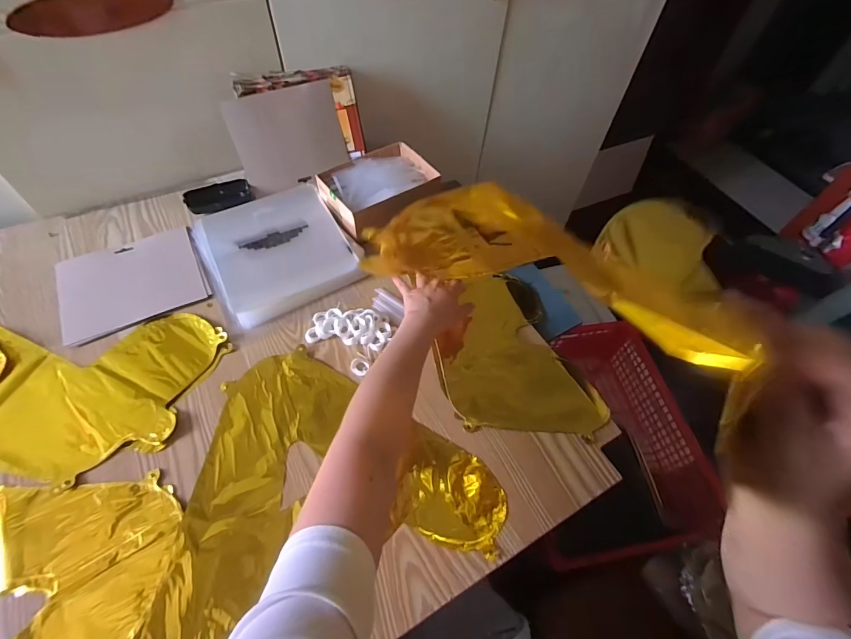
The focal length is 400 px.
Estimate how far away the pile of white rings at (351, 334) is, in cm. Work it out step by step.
Opposite edges: (317, 312), (379, 353)
Physical size ≈ 10.9 cm
Size in pixels = sqrt((379 - 317)^2 + (353 - 312)^2) = 74 px
Distance from the camera = focal length * physical size / size in pixels = 400 * 10.9 / 74 = 58.9 cm
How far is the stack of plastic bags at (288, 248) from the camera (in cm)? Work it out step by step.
Opposite edges: (211, 282), (339, 225)
Physical size ≈ 22.9 cm
Size in pixels = sqrt((339 - 211)^2 + (282 - 225)^2) = 140 px
Distance from the camera = focal length * physical size / size in pixels = 400 * 22.9 / 140 = 65.4 cm
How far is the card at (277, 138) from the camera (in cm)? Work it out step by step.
Opposite edges: (235, 148), (339, 120)
Physical size ≈ 19.8 cm
Size in pixels = sqrt((339 - 235)^2 + (148 - 120)^2) = 108 px
Distance from the camera = focal length * physical size / size in pixels = 400 * 19.8 / 108 = 73.3 cm
